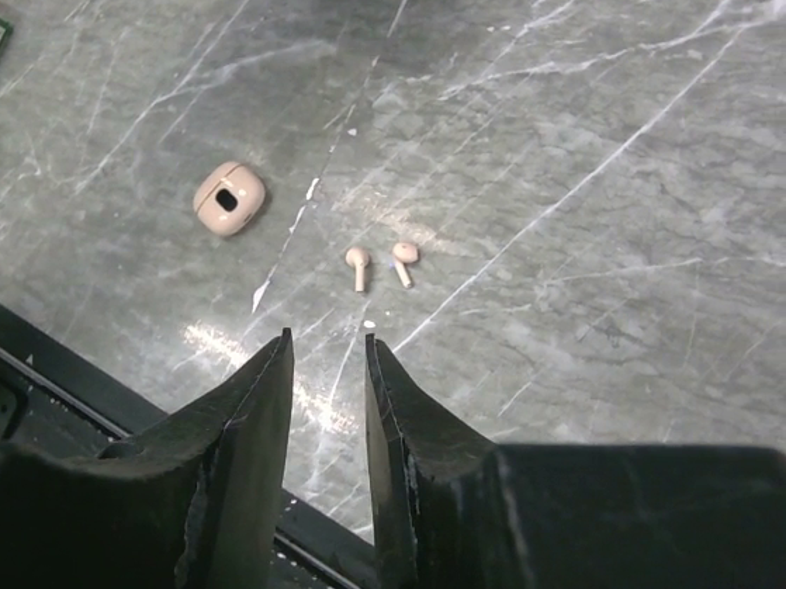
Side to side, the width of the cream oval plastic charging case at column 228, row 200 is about 52 mm.
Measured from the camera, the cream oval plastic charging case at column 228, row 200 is 406 mm away.
